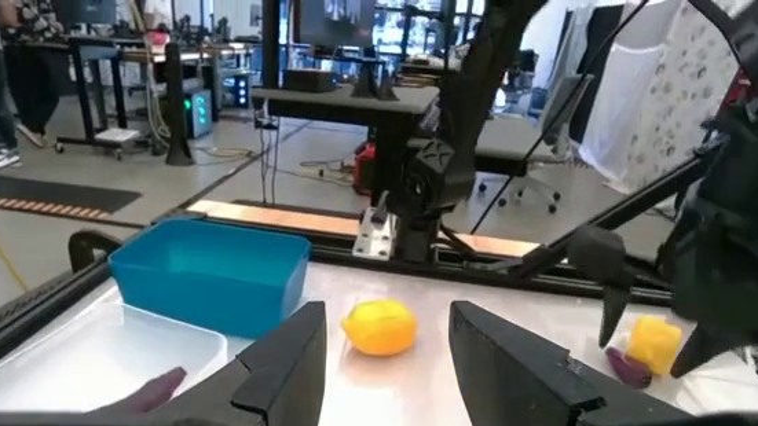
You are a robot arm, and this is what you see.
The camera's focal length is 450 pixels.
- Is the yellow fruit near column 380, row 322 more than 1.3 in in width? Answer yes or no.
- yes
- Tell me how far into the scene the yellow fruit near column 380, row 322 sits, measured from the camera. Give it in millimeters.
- 424 mm
